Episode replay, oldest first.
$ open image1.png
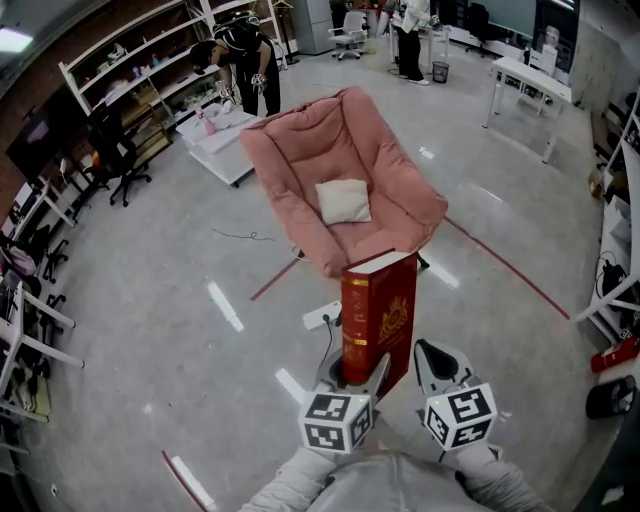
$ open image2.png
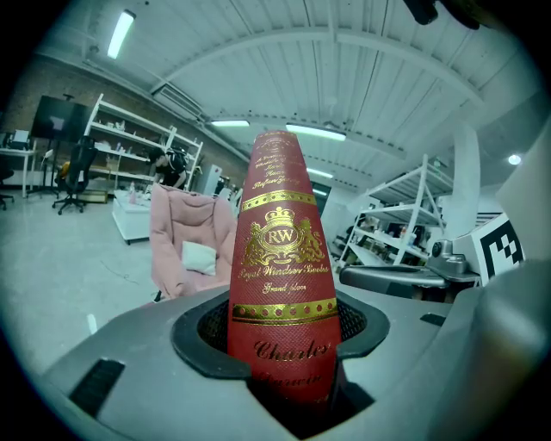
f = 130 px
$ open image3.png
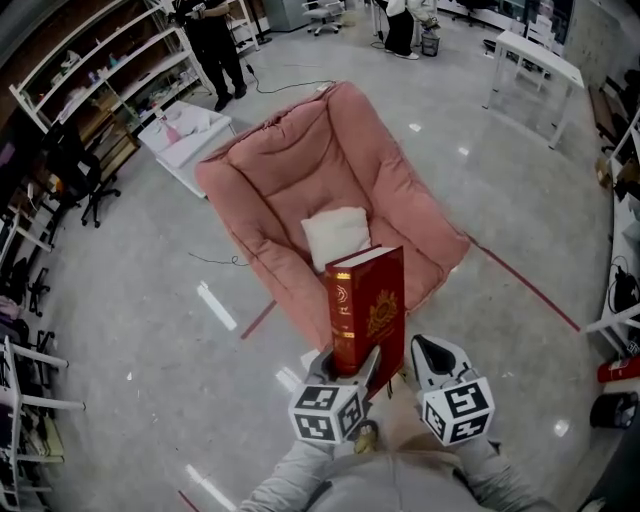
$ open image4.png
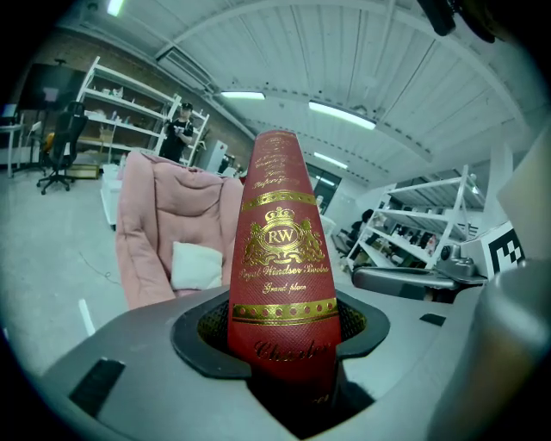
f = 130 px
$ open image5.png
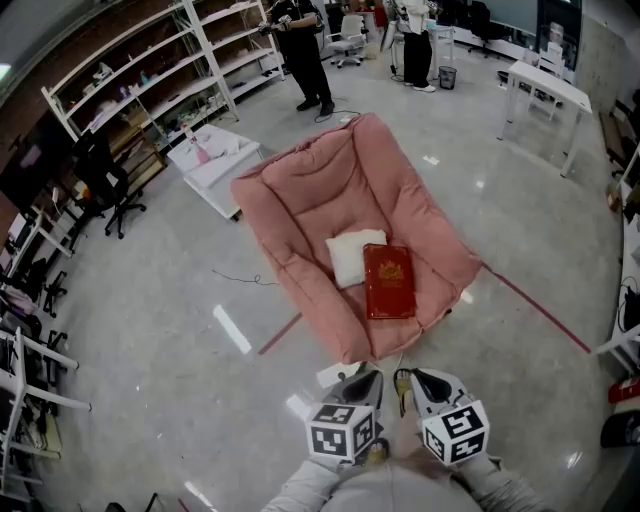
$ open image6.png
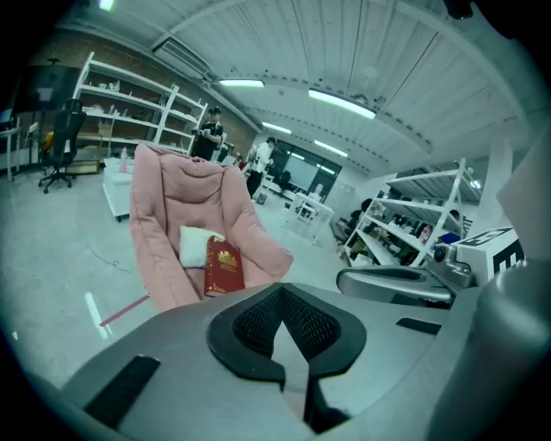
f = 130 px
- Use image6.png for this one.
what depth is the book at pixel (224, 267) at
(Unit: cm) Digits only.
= 50.1
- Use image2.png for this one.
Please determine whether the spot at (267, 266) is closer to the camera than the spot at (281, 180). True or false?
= True
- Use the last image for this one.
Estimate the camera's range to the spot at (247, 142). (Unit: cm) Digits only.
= 523.7
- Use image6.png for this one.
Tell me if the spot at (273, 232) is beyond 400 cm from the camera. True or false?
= False
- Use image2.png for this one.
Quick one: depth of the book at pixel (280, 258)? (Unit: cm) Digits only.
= 7.3
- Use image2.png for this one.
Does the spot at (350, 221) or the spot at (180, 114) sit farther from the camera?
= spot at (350, 221)
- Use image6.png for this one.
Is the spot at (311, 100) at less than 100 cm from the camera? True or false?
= False
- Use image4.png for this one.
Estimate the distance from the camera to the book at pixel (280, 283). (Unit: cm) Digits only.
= 6.7
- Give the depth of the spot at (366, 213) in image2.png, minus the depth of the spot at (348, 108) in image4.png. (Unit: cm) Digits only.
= 68.2
